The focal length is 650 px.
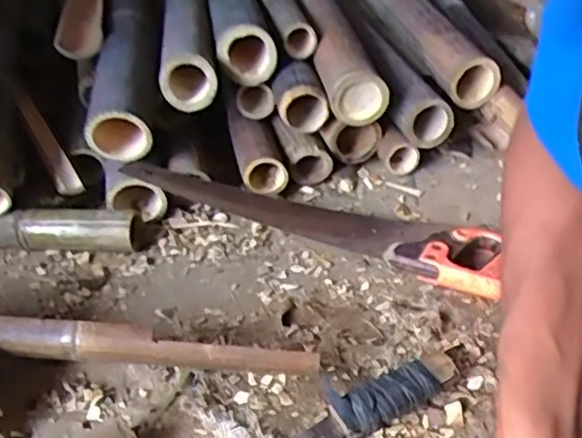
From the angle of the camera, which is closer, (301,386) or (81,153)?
(301,386)

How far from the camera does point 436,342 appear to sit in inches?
25.99

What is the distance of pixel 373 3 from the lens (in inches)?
43.17

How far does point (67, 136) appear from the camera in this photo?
1085 mm

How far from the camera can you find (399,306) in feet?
2.312

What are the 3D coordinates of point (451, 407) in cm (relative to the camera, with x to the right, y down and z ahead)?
(15.2, 17.8, 59.7)

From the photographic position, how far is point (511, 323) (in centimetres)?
32.3

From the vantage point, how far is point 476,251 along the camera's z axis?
786 millimetres

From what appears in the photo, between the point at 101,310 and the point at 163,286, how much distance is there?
74 mm

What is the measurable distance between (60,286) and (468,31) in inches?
30.15

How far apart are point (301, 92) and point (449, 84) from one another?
204mm

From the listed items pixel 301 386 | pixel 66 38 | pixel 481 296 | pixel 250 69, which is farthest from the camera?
pixel 66 38

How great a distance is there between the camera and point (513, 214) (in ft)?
1.178

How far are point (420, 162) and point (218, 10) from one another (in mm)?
335

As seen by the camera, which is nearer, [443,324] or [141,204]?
[443,324]

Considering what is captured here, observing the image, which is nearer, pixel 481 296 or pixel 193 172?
pixel 481 296

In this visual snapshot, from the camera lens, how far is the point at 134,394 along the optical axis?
0.631 meters

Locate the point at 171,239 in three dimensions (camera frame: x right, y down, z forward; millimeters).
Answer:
(-150, 26, 833)

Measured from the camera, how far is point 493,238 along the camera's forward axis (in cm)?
76.6

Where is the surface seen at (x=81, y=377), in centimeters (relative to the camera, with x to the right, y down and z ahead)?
(-20.9, 15.9, 65.7)

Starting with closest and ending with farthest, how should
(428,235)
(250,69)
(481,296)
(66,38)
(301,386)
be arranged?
(301,386) < (481,296) < (428,235) < (250,69) < (66,38)

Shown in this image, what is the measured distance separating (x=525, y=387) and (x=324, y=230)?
49.0 cm

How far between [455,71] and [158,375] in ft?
1.803
